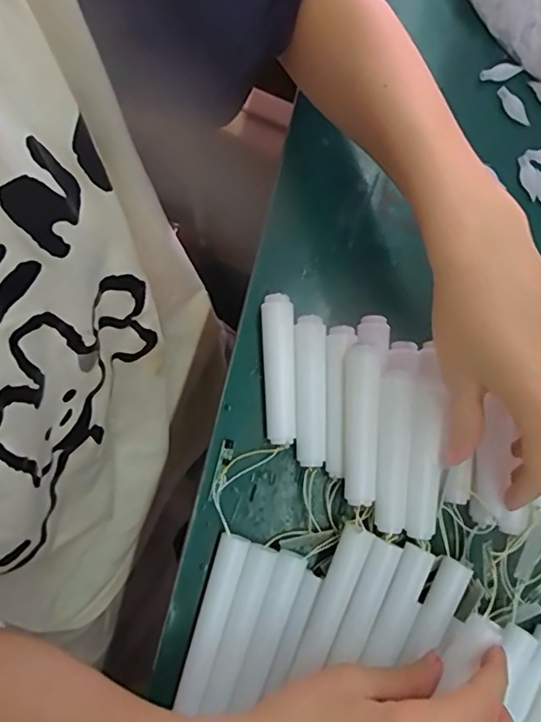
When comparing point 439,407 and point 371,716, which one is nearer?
point 371,716

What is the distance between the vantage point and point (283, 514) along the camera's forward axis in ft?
1.020

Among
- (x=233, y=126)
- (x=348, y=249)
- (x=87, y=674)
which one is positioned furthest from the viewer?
(x=233, y=126)

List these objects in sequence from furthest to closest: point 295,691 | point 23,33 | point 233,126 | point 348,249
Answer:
point 233,126, point 348,249, point 295,691, point 23,33

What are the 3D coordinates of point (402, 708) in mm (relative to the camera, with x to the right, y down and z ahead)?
(53, 141, 215)

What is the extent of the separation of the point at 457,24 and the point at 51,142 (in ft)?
1.102

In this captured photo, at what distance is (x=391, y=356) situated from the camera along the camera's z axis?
32.6 centimetres

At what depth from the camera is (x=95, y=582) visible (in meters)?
0.495

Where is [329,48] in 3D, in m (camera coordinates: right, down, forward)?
(0.033, -0.172, 0.290)

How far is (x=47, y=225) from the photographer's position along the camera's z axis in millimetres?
247

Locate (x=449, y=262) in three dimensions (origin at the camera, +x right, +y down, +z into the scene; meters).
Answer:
(0.083, -0.046, 0.245)

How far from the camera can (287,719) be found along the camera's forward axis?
0.219m

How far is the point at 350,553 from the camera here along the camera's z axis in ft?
0.945

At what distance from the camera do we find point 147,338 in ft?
1.299

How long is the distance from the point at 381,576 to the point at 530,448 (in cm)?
10.6

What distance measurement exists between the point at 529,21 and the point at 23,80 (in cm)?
35.6

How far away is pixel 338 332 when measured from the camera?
0.324 metres

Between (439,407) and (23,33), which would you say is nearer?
(23,33)

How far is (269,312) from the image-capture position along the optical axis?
32.2 centimetres

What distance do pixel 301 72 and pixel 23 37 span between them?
0.174 m

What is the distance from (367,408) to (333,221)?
0.443 feet

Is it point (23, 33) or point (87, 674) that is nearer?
point (23, 33)

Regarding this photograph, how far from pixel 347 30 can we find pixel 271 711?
334 mm
